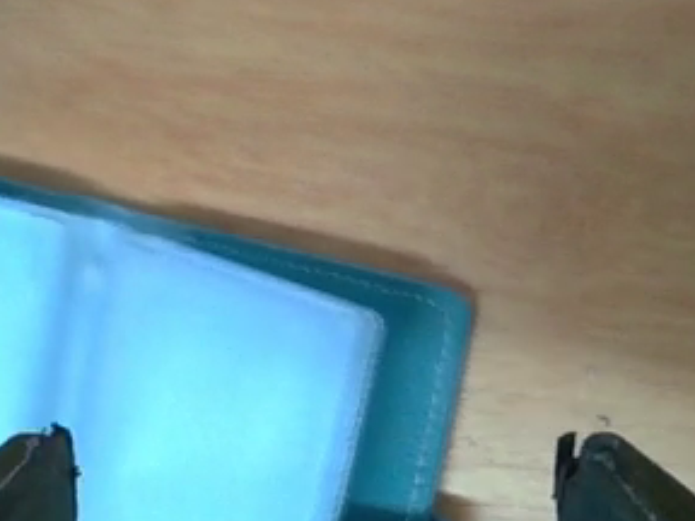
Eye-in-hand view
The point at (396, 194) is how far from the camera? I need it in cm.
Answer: approximately 17.9 cm
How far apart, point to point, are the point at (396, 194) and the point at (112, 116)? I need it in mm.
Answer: approximately 65 mm
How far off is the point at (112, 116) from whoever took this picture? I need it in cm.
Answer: approximately 19.8 cm
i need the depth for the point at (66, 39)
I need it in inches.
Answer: approximately 7.9 in
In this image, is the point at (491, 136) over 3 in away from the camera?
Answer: yes
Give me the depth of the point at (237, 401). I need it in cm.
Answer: approximately 17.2 cm
